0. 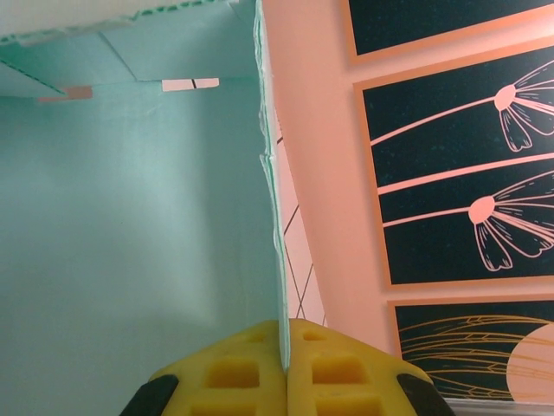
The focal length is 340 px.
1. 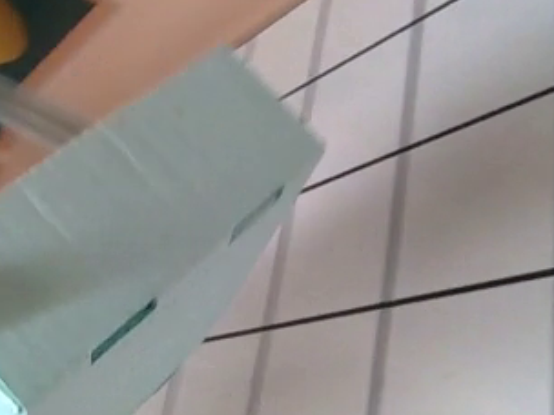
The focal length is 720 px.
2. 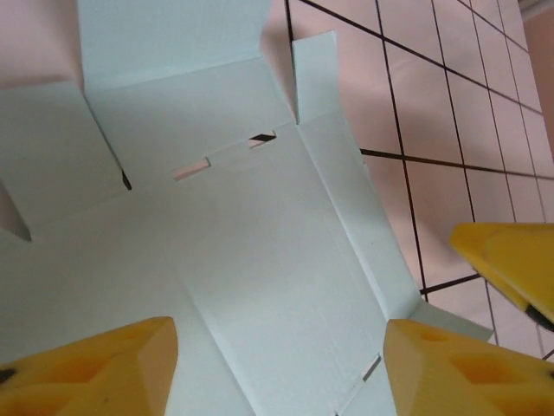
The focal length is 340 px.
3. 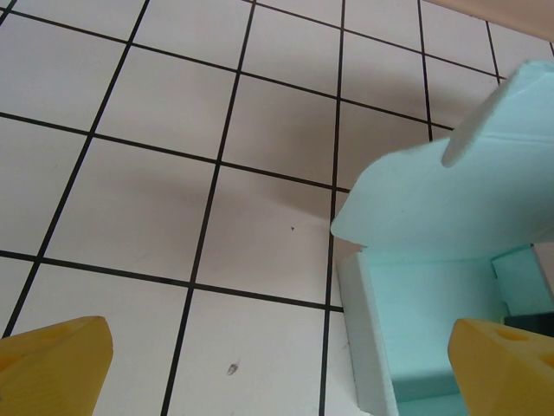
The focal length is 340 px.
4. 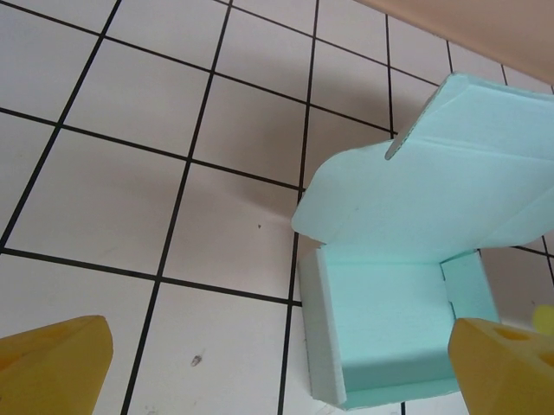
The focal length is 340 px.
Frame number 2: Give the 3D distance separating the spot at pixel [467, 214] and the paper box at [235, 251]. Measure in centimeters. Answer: That's roughly 24.4 cm.
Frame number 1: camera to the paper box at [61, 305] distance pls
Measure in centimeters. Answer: Roughly 14.3 cm.
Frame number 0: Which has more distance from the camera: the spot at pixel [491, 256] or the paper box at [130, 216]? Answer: The spot at pixel [491, 256] is the farther one.
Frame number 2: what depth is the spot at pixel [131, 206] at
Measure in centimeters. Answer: About 13.6 cm.
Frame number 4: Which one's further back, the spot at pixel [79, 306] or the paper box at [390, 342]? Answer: The paper box at [390, 342].
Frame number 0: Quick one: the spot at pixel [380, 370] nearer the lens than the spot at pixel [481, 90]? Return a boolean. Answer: True
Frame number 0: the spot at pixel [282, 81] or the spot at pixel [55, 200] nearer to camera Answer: It's the spot at pixel [55, 200].
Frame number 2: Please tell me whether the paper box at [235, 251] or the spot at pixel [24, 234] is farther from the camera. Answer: The paper box at [235, 251] lies farther out.
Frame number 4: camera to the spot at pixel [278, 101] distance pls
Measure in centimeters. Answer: About 33.8 cm.
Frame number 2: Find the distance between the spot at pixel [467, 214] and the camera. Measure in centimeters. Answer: Estimated at 30.8 cm.
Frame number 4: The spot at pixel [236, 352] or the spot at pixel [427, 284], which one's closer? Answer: The nearer one is the spot at pixel [236, 352].
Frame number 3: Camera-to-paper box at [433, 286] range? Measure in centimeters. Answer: It's roughly 27.8 cm from the lens.
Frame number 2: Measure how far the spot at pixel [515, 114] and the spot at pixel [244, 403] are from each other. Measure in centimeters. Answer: Roughly 47.7 cm.
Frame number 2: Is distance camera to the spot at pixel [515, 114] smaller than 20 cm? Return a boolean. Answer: False
